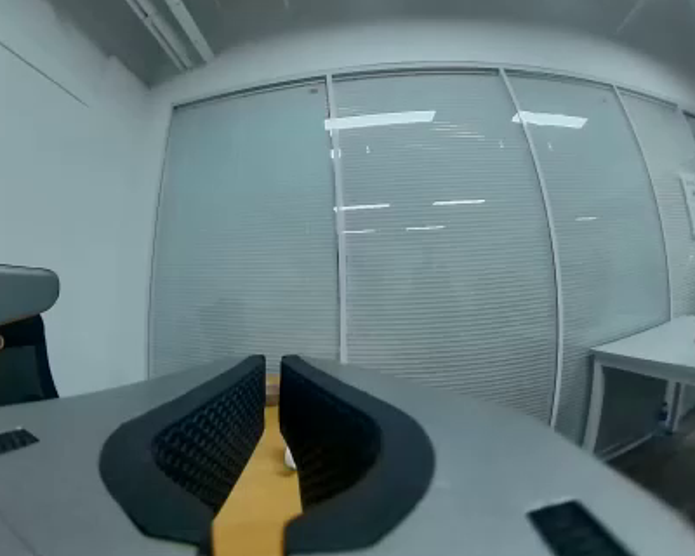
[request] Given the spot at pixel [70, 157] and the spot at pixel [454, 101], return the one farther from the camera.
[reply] The spot at pixel [454, 101]
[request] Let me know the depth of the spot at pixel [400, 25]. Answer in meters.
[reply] 1.160 m
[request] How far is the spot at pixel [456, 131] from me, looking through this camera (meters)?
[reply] 1.160 m
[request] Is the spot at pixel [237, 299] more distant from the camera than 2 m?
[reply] No
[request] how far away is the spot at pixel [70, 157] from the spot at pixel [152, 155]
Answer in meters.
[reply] 0.500 m
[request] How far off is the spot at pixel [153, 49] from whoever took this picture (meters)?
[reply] 1.083 m
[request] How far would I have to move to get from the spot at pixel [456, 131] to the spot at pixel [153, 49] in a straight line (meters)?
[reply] 2.115 m
